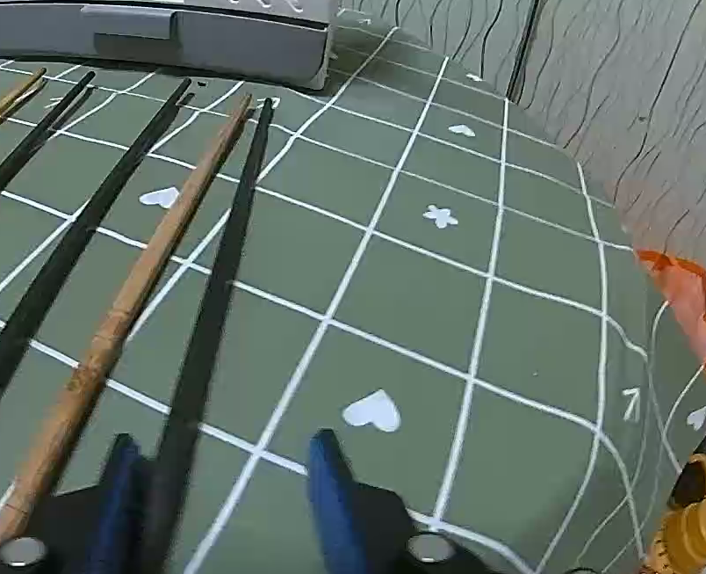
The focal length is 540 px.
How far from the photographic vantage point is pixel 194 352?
14.6 centimetres

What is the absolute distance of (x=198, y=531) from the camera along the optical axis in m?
0.111

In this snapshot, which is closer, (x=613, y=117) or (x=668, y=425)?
(x=668, y=425)

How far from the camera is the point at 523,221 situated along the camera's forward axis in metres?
0.233

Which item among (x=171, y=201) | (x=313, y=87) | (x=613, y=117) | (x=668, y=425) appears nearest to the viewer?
(x=171, y=201)

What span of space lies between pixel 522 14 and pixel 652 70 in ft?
0.580

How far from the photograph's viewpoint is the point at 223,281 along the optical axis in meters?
0.167

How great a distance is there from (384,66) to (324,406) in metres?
0.271

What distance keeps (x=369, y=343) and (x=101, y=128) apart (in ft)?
0.519

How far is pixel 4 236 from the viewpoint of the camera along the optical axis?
0.525 feet

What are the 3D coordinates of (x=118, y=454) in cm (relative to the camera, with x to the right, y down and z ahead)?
(-4.8, 3.5, 10.2)

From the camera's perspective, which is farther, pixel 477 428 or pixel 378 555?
pixel 477 428

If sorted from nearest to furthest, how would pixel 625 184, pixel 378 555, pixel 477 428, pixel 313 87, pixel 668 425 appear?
pixel 378 555
pixel 477 428
pixel 668 425
pixel 313 87
pixel 625 184

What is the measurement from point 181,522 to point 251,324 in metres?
0.064

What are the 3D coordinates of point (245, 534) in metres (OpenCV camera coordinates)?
(-0.023, 0.057, 0.113)

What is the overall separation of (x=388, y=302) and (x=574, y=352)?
0.070m

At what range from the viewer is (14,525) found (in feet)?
0.317

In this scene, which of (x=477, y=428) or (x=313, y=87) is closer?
(x=477, y=428)

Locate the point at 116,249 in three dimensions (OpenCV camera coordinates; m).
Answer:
(-0.078, -0.013, 0.167)

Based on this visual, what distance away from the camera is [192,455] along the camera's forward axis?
0.407ft

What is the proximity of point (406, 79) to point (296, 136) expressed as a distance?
12.9 centimetres

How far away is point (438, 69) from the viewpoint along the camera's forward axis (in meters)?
0.364

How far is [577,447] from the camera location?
0.155 metres
